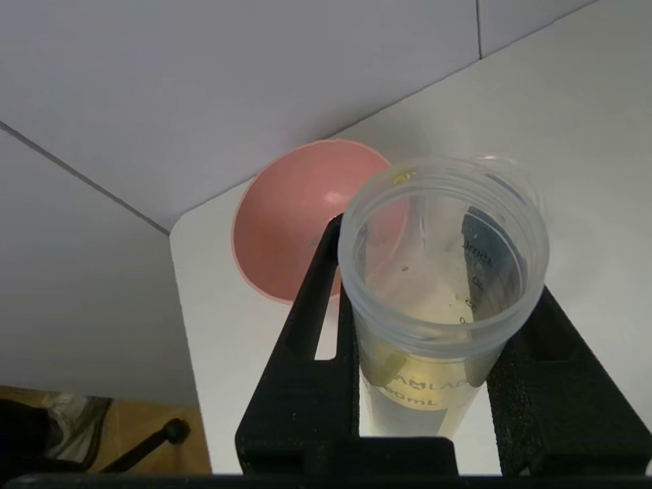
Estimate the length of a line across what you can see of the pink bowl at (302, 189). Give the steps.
Real size ≈ 14.3 cm
Edge pixels: (245, 278), (345, 140)
Size in the image = √((345 − 245)² + (278 − 140)²) = 170 px
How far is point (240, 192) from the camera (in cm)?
48.2
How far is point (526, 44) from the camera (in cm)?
46.5
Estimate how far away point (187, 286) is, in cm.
45.2
